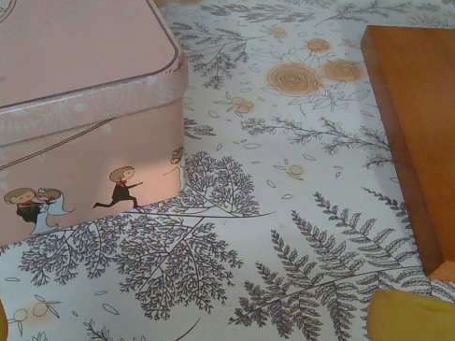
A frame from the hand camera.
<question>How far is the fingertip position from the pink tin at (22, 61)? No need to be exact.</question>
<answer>0.12 m</answer>
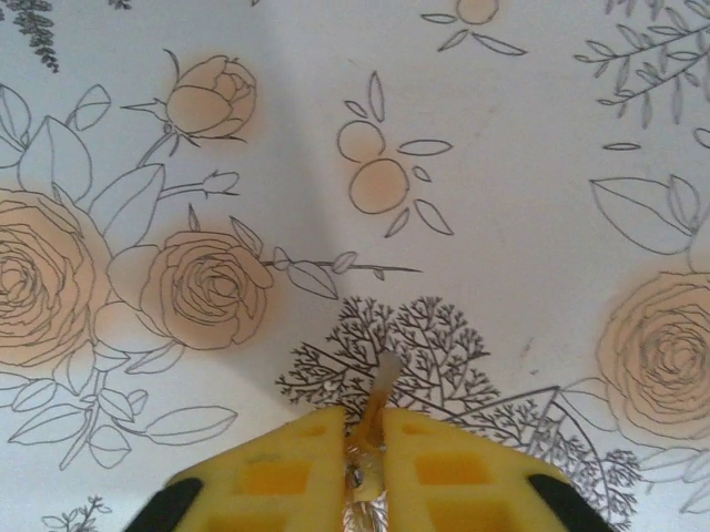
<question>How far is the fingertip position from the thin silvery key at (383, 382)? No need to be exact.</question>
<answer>0.01 m</answer>
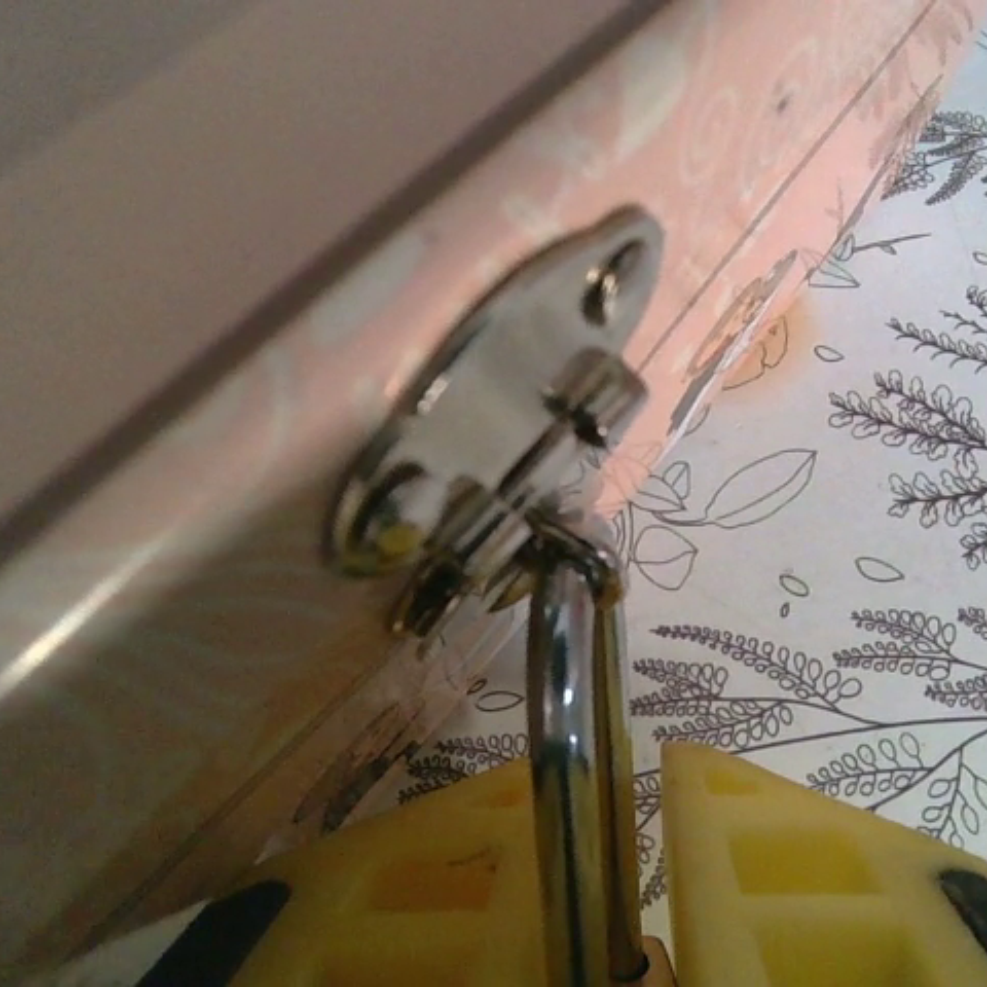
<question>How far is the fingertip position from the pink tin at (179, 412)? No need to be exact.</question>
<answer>0.07 m</answer>
